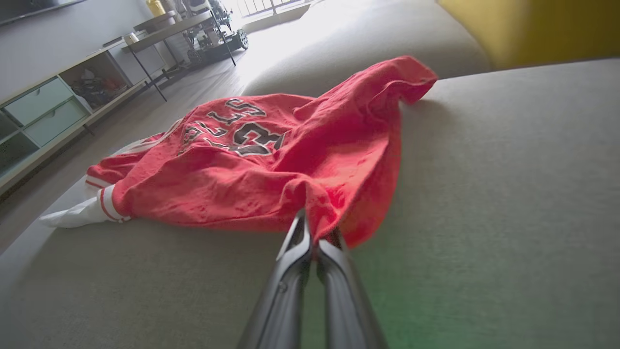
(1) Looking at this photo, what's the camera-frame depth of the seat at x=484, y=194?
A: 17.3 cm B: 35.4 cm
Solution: A: 17.3 cm
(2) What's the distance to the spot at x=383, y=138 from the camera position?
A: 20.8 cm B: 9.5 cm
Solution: A: 20.8 cm
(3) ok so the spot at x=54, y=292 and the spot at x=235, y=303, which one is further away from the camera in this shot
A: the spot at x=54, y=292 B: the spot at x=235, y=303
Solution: A: the spot at x=54, y=292
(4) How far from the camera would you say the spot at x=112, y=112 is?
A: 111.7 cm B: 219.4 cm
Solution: B: 219.4 cm
